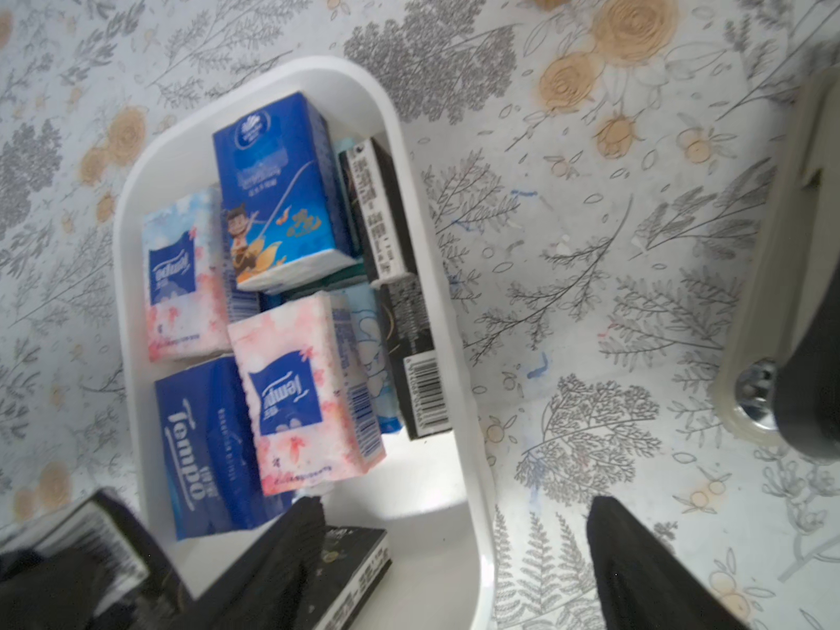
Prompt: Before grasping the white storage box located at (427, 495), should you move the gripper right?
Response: no

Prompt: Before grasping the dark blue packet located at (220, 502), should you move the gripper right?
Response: no

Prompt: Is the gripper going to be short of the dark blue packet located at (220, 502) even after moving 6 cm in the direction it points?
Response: no

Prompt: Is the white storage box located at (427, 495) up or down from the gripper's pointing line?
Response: Down.

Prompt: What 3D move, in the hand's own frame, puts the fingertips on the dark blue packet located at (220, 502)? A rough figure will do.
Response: Left by 0.10 m, down by 0.05 m and forward by 0.04 m.

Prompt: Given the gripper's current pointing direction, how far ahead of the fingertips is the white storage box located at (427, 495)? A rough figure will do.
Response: Approximately 0.07 m.

